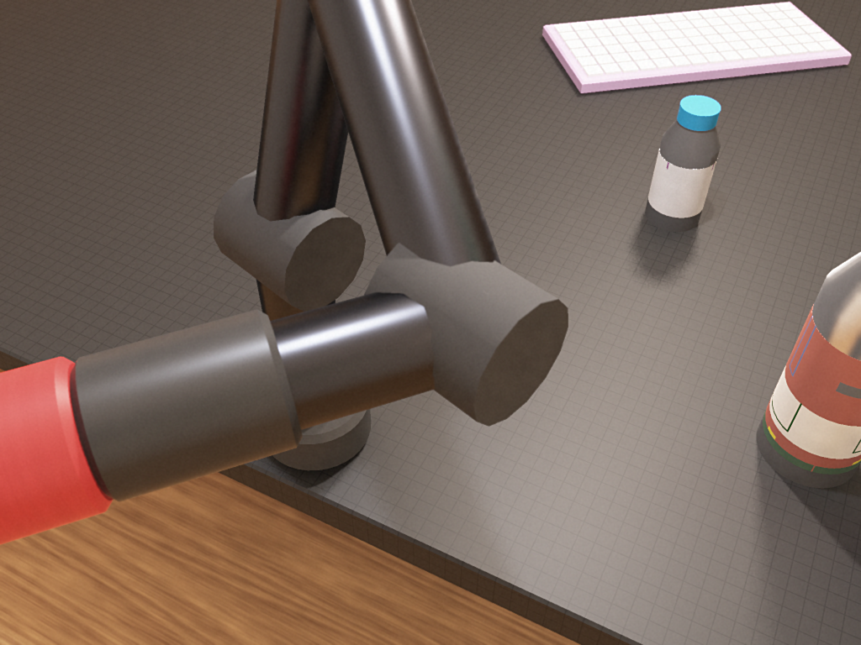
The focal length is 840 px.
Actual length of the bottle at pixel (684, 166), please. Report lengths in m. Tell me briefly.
Estimated 0.111 m.
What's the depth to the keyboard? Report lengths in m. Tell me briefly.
Depth: 0.895 m.
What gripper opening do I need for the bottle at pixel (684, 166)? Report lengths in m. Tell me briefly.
0.045 m
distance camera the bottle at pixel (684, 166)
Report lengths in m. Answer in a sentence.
The bottle at pixel (684, 166) sits about 0.657 m away.
